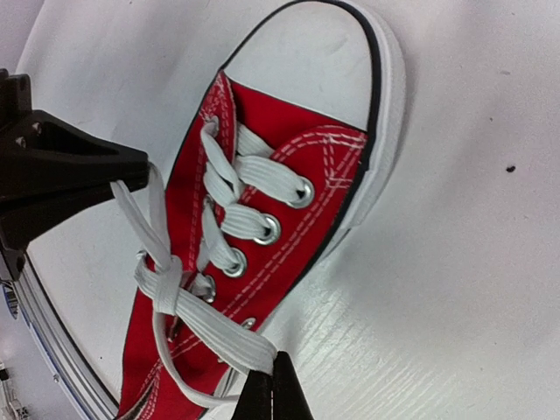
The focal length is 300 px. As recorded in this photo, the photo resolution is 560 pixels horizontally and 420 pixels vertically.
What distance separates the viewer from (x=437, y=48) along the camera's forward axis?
0.360 feet

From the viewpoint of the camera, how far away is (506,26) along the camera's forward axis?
93mm

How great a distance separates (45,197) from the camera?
0.353 ft

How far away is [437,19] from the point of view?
10.8cm

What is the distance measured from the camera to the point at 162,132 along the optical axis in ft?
0.594

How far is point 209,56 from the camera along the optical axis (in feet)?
0.537

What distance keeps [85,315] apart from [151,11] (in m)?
0.277

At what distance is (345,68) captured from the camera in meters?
0.086

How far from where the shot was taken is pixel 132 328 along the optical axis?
0.147 meters

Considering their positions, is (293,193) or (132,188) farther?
(132,188)

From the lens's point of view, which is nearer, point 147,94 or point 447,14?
point 447,14

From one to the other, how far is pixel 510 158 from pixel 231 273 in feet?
0.401

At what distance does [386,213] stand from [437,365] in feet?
0.253

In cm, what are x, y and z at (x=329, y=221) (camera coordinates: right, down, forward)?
(1.9, 0.4, 10.2)

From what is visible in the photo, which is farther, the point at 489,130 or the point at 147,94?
the point at 147,94

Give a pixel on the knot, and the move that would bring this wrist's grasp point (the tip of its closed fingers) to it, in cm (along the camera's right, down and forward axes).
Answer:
[161, 284], offset (-4.4, -2.4, 1.1)

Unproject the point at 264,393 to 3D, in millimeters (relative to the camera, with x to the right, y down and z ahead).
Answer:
(-2, 47, 69)

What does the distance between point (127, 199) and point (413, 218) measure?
124 mm
